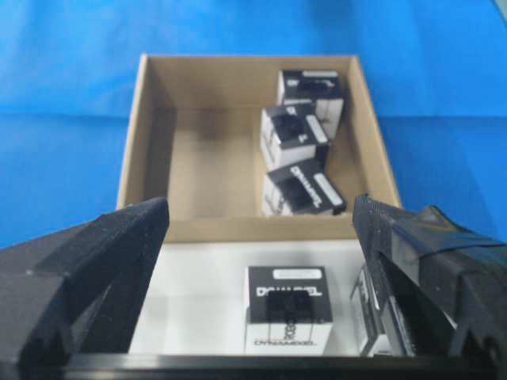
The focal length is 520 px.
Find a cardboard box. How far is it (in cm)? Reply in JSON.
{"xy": [192, 152], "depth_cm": 52.3}
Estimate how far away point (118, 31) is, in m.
0.652
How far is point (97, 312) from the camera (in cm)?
12.0
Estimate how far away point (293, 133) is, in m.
0.468
